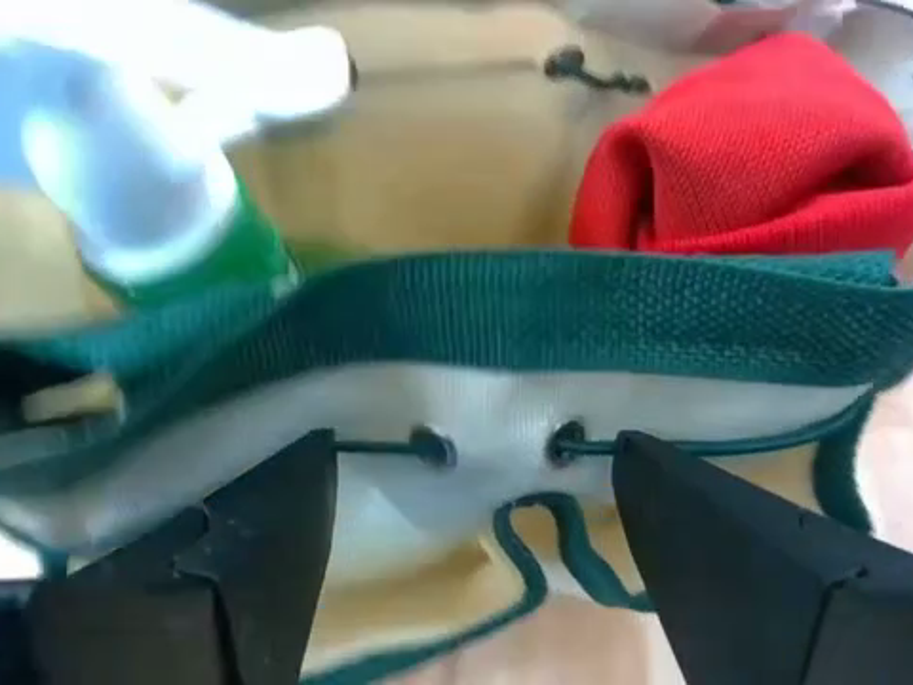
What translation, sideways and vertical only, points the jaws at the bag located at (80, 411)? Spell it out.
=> seven centimetres left / one centimetre up
